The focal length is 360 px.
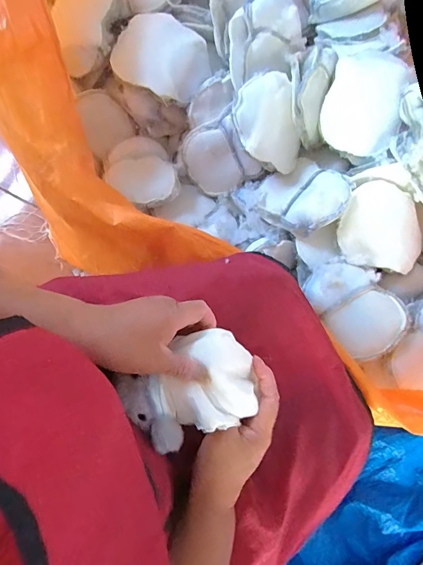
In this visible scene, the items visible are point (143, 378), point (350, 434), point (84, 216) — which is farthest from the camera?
point (84, 216)

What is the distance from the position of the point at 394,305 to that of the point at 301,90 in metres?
0.389

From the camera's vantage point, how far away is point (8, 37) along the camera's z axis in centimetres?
49.2

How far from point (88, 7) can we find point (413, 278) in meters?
0.788

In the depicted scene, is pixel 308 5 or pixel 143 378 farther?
pixel 308 5

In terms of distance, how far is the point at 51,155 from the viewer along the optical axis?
52.8 cm

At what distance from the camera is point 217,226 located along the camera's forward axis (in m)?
0.725

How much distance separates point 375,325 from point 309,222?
0.669 ft

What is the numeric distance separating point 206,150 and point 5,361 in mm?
571

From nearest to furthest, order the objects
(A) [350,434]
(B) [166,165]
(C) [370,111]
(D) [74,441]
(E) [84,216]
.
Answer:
(D) [74,441] < (A) [350,434] < (E) [84,216] < (C) [370,111] < (B) [166,165]

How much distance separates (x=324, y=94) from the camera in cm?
62.6

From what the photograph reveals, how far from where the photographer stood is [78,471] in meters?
0.212

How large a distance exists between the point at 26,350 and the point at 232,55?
1.995 ft

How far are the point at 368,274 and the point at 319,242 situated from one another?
0.102 m

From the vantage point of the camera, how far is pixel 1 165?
6.385 feet

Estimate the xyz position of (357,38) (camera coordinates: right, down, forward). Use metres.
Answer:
(0.290, -0.486, 0.716)

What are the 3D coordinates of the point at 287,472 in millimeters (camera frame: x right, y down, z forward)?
(88, 219, 416)

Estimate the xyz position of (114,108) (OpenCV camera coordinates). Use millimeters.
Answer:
(-197, -352, 727)

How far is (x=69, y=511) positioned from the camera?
0.194 metres

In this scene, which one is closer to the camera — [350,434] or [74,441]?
[74,441]

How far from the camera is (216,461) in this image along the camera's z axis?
0.345 meters

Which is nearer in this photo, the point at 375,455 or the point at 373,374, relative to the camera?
the point at 373,374

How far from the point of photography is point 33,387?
0.705ft
